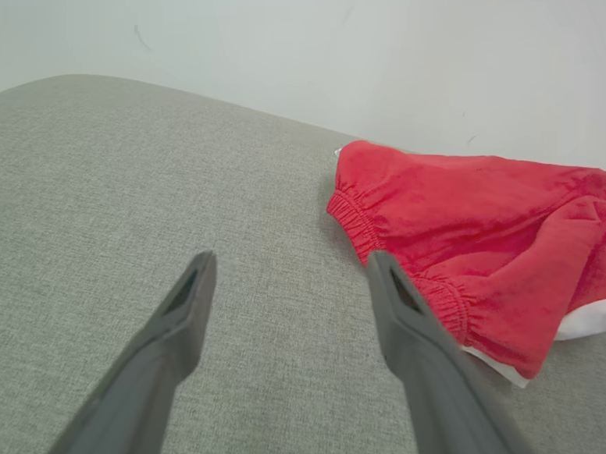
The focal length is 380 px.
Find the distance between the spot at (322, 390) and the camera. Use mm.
178

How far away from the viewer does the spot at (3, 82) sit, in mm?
596

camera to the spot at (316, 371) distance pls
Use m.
0.183

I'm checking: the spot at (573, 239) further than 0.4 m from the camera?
No

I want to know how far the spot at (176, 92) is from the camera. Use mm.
434

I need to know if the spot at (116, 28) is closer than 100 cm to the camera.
Yes

